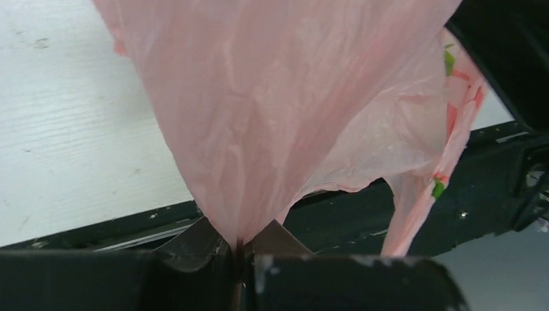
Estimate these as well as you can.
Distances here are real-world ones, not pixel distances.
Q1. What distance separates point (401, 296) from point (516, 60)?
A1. 0.139 m

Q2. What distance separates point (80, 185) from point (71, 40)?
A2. 0.105 m

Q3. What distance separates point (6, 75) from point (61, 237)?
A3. 0.129 m

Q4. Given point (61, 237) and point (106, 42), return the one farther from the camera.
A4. point (61, 237)

